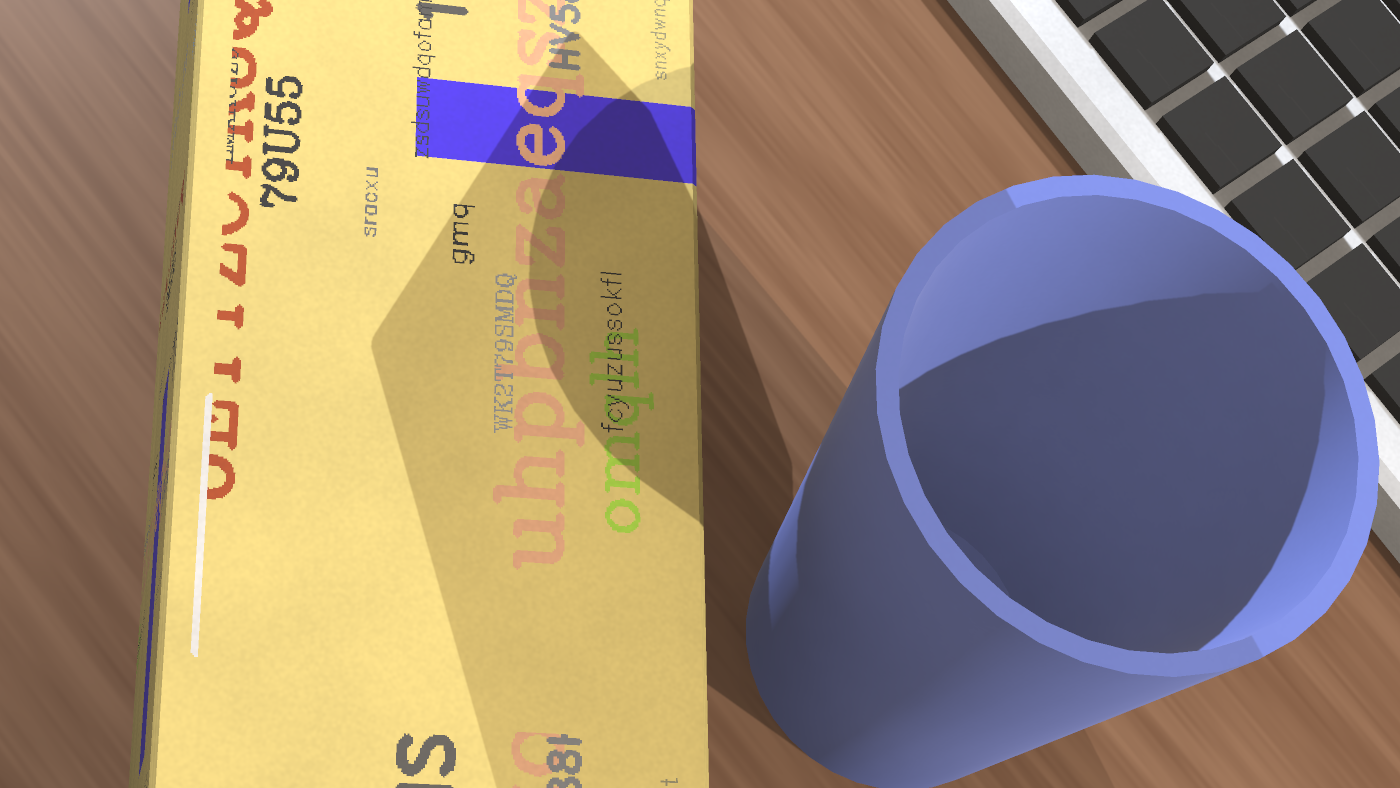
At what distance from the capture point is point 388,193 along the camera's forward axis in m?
0.365

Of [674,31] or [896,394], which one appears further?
[674,31]

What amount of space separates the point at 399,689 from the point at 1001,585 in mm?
128

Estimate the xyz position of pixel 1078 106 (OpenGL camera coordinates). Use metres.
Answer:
(0.066, 0.050, -0.461)

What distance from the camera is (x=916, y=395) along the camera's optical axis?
1.287 feet

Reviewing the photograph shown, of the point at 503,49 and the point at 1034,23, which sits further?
the point at 1034,23

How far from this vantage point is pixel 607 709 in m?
0.344

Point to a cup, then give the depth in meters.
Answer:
[1071,476], 0.405 meters

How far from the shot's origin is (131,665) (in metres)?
0.394

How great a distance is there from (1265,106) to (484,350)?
0.173m

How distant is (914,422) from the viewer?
1.319 ft

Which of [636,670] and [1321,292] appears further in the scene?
[1321,292]

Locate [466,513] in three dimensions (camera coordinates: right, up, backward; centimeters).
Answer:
(-3.1, -1.6, -35.0)

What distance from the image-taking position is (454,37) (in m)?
0.377

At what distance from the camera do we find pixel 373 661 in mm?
339

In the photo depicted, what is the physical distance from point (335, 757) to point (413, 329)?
60 millimetres

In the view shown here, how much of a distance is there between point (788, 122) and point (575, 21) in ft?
0.274

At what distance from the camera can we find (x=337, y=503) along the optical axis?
346 mm
